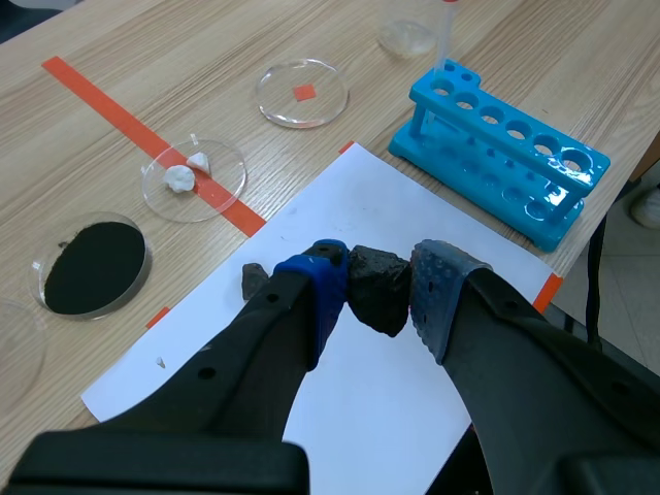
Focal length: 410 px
- the dark grey mineral chunk seen at [378, 275] aperture needed: 21 mm.
- the white paper sheet seen at [378, 418] vs the dark grey mineral chunk seen at [378, 275] closest: The dark grey mineral chunk.
- Euclidean the white paper sheet seen at [378, 418]–the dark grey mineral chunk seen at [378, 275]: 166 mm.
